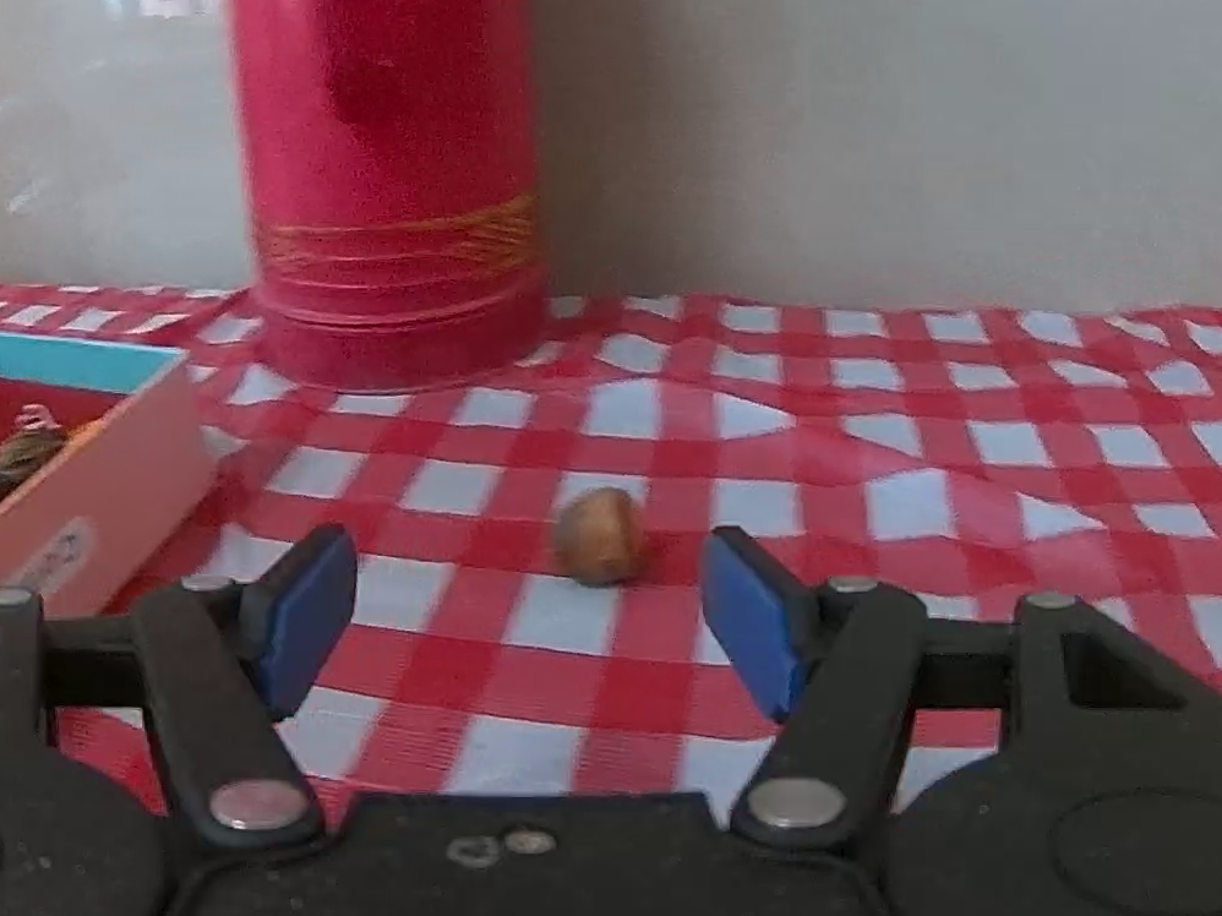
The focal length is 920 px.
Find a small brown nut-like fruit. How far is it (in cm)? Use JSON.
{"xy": [599, 536], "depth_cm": 26.7}
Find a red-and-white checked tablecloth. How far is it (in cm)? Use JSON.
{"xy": [1106, 475], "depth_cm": 30.3}
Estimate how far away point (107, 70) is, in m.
0.559
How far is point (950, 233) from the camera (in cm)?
47.3
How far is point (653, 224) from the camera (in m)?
0.513
